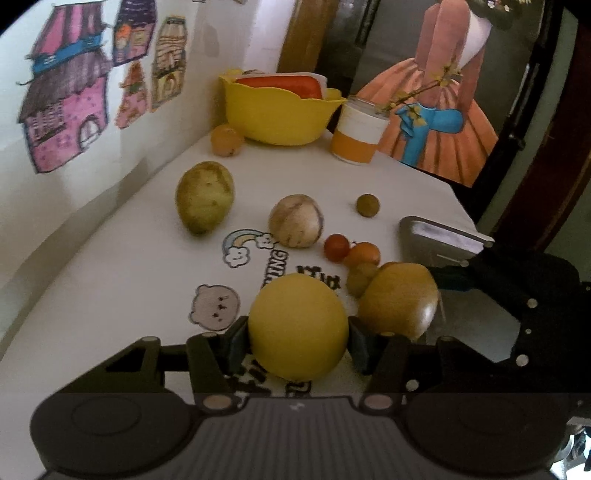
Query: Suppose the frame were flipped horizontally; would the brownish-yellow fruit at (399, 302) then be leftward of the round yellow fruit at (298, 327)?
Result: yes
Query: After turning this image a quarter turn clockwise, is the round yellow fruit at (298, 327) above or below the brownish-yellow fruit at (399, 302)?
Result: above
